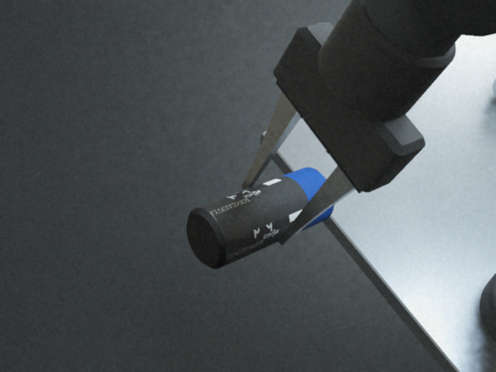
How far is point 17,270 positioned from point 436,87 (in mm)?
1065

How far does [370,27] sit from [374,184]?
112 mm

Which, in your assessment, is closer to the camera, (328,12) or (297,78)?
(297,78)

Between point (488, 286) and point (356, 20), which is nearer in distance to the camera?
point (356, 20)

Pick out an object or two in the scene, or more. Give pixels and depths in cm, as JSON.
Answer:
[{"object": "can", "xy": [252, 218], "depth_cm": 52.5}]

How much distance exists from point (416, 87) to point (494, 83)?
0.506 metres

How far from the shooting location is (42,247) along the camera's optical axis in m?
1.531

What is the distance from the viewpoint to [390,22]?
369 mm

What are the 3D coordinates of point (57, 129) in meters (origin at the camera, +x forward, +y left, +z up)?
(1.718, 0.509, 0.150)

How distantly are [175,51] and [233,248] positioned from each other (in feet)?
4.754

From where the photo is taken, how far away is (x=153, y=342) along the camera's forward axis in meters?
1.414

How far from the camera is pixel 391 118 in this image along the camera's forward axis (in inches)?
16.41

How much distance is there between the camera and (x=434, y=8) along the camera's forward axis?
1.112 ft

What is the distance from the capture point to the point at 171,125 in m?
1.733

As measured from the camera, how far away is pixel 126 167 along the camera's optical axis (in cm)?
165.8

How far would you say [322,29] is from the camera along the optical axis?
0.450 meters

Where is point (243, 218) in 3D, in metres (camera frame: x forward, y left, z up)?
(0.521, 0.003, -0.027)

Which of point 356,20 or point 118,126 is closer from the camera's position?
point 356,20
